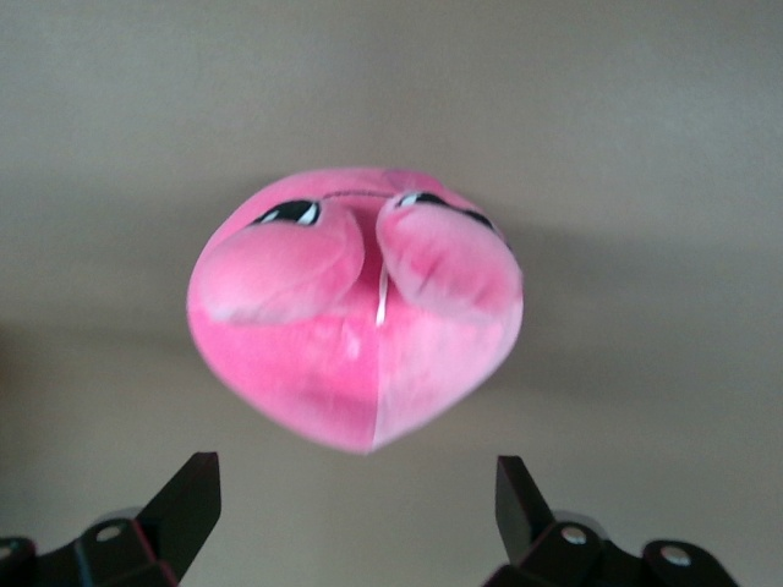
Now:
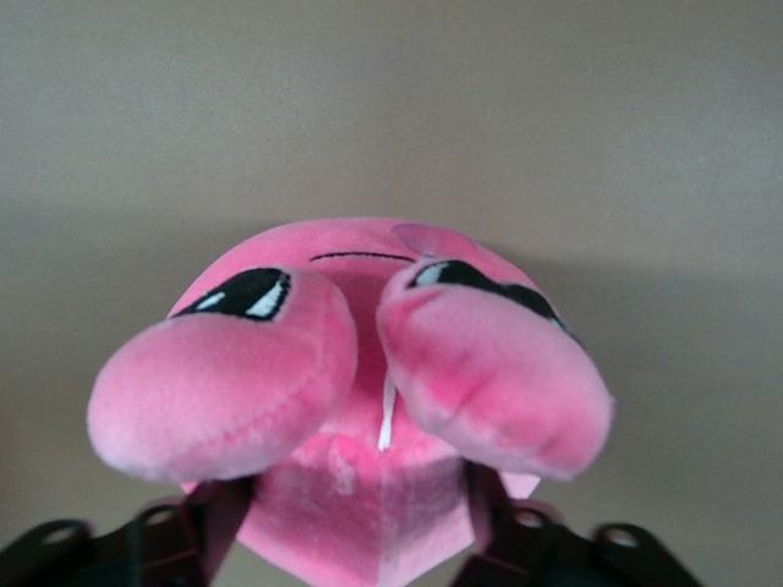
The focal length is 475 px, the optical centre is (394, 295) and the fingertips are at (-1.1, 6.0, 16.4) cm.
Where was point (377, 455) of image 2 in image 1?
[375, 329]
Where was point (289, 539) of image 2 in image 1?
[312, 399]
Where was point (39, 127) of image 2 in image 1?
[75, 93]
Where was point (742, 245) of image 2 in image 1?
[659, 190]
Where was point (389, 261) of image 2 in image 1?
[380, 198]
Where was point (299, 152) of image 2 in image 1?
[299, 115]
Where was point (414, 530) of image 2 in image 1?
[401, 386]
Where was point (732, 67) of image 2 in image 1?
[652, 44]
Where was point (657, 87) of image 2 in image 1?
[592, 60]
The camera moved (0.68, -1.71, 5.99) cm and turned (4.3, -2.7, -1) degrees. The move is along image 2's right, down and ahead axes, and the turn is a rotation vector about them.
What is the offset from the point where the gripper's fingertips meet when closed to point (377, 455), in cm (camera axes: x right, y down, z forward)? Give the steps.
Match in image 1: (375, 329)
Lens distortion: small
Without the rotation = (375, 329) rotated by (-4.3, 2.7, 1) degrees = (396, 365)
Disparity in y = 365 - 455 = -90 px
Pixels from centre = 365 - 295 = 70 px
Depth = (focal length · move down - pixels from centre · move ahead) / disparity = (475 · (-1.71) - 70 · 5.99) / (-90) = (-812.25 - 419.3) / (-90) = -1231.55 / (-90) = 13.7 cm
Right of the camera = (x - centre x) · depth / focal length = (377 - 394) · 13.7 / 475 = -0.5 cm
Down from the camera = (y - centre y) · depth / focal length = (455 - 295) · 13.7 / 475 = 4.6 cm
Offset = (right, down, depth) - fingertips = (-0.5, 4.6, 13.7) - (-1.1, 6.0, 16.4) = (0.6, -1.4, -2.7) cm
Would the fingertips close on that exact spot? maybe
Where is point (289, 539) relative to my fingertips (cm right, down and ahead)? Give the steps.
Match in image 1: (312, 399)
Lens distortion: small
Without the rotation = (312, 399) rotated by (-4.3, 2.7, 1) degrees = (331, 435)
Disparity in y = 435 - 539 = -104 px
Pixels from centre = 435 - 295 = 140 px
Depth = (focal length · move down - pixels from centre · move ahead) / disparity = (475 · (-1.71) - 140 · 5.99) / (-104) = (-812.25 - 838.6) / (-104) = -1650.85 / (-104) = 15.9 cm
Right of the camera ≈ -3.6 cm
Down from the camera ≈ 8.3 cm
Offset = (right, down, depth) - fingertips = (-3.6, 8.3, 15.9) - (-1.1, 6.0, 16.4) = (-2.5, 2.3, -0.5) cm
Would the fingertips close on that exact spot? no
